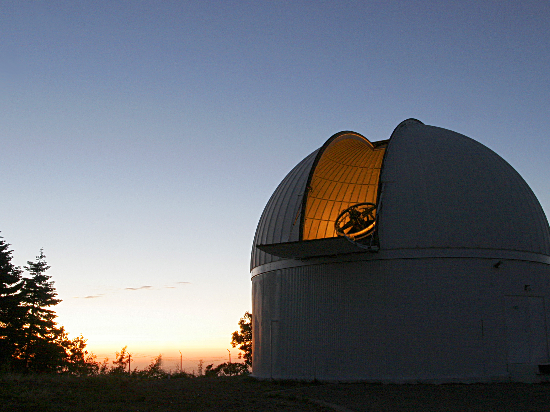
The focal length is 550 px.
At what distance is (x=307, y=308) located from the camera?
56.8ft

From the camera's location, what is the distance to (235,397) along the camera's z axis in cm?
1279

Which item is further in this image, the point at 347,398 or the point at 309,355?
the point at 309,355

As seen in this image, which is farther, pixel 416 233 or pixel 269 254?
pixel 269 254

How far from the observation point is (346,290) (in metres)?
16.6

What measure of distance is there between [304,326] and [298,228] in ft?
10.3

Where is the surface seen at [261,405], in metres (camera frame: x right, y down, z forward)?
(-0.27, 4.05, 11.18)

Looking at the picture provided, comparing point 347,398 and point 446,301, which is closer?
point 347,398

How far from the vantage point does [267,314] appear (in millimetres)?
18909

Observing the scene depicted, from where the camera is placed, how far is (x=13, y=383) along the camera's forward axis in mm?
13100

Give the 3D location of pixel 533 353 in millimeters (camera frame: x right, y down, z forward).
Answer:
(7932, 4540, 16573)

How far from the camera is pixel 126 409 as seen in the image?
10321mm

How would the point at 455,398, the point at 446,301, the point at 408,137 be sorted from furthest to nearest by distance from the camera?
1. the point at 408,137
2. the point at 446,301
3. the point at 455,398

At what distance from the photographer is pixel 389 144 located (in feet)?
60.0

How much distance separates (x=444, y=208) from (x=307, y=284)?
190 inches

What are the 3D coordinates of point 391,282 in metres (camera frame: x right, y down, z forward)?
(3.40, 2.24, 16.02)

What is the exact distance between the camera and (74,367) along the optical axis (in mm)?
28060

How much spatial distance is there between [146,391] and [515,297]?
36.3ft

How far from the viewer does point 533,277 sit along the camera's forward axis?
17092mm

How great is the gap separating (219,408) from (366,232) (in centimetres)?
793

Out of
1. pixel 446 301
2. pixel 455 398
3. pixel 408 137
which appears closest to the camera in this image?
pixel 455 398

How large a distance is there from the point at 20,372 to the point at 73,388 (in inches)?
270

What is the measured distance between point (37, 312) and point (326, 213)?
824 inches
